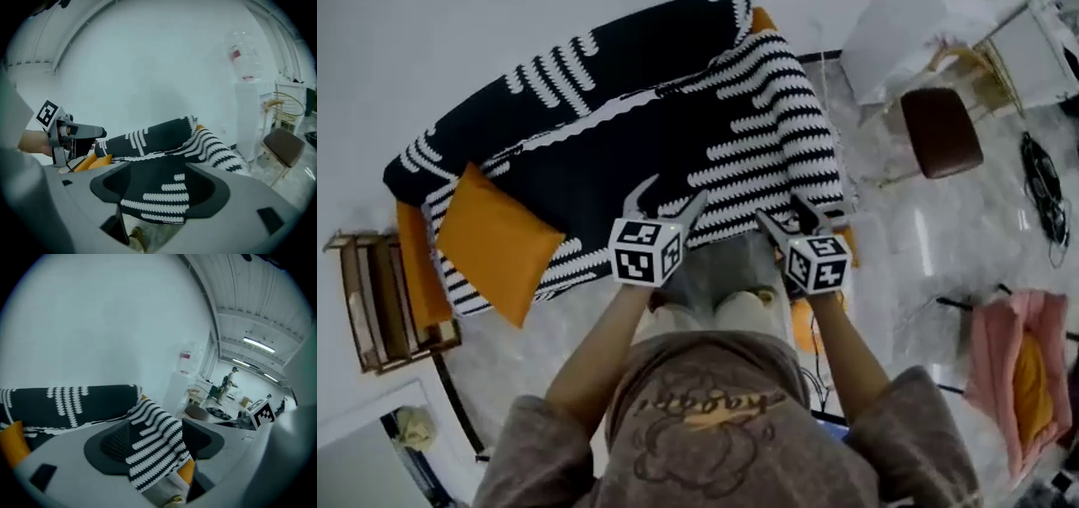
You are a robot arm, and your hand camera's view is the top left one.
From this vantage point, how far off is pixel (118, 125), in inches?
I'd estimate 35.4 inches.

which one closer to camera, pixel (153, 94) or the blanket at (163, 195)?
It looks like the blanket at (163, 195) is nearer.

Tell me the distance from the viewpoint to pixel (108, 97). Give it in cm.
It's 78.2 centimeters away.

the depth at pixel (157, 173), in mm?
I'd estimate 557 millimeters.

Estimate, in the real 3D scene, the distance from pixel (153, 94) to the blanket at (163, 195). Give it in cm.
Best guess: 81.1 centimeters.

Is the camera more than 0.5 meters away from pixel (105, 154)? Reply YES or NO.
YES.

